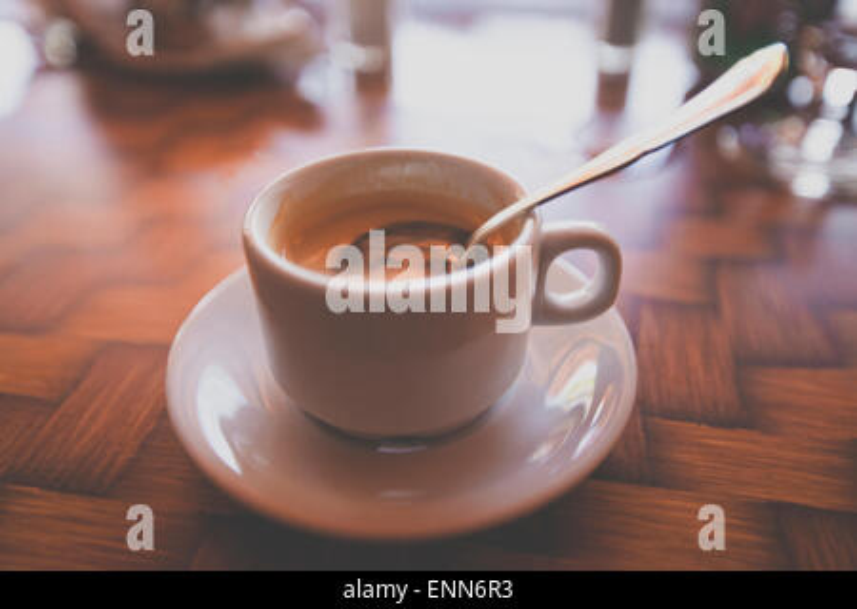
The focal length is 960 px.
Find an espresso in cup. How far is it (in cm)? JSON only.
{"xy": [393, 339], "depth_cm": 21.2}
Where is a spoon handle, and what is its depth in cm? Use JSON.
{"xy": [661, 134], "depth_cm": 23.0}
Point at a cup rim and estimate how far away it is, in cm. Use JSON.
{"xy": [383, 284], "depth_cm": 21.2}
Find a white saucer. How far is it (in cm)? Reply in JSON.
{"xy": [391, 472], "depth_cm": 22.4}
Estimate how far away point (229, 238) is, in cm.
34.3
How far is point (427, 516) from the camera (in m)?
0.210
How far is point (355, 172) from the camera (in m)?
0.265
